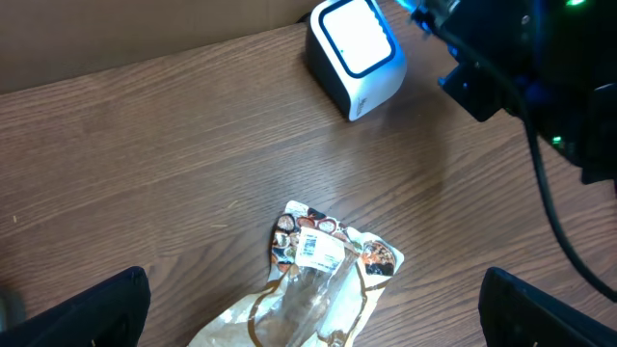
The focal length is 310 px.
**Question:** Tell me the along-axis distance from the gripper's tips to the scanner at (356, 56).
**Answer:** About 12.0 in along the axis.

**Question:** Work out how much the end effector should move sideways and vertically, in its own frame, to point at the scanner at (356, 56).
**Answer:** The gripper should go 2.0 in to the right and 1.4 in up.

